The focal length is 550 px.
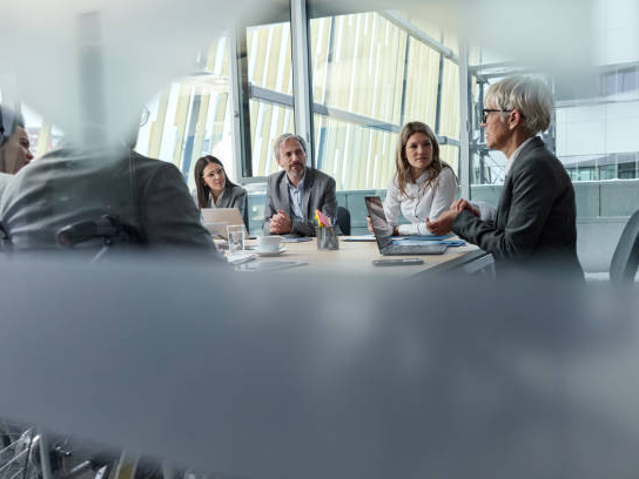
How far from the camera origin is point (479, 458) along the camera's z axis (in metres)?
0.33

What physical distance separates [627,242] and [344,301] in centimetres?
175

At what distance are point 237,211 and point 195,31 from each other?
198 centimetres

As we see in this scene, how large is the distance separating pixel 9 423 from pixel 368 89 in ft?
18.4

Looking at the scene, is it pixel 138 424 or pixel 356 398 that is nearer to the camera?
pixel 356 398

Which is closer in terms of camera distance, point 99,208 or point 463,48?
point 99,208

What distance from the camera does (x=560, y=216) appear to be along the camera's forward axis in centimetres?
184

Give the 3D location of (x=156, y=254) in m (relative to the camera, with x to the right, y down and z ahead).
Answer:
(-0.17, 0.02, 0.59)

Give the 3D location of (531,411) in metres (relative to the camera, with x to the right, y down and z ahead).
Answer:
(0.12, 0.10, 0.32)

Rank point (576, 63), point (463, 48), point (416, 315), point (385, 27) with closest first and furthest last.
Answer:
point (416, 315)
point (576, 63)
point (463, 48)
point (385, 27)

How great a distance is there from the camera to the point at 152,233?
2.18ft

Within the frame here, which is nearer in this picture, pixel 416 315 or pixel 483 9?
pixel 416 315

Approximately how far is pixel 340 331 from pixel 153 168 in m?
0.41

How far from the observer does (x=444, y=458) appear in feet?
1.12

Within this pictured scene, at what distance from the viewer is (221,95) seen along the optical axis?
2.51 feet

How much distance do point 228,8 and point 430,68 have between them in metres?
5.10

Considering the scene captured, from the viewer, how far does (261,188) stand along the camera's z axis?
5.55 m

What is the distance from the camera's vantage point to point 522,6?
3.03 metres

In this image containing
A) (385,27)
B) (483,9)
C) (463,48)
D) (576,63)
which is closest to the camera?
(576,63)

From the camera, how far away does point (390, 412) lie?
1.21 feet

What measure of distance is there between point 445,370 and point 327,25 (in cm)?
590

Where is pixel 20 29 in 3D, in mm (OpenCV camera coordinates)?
(-366, -257, 685)

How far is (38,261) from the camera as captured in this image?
0.61 meters
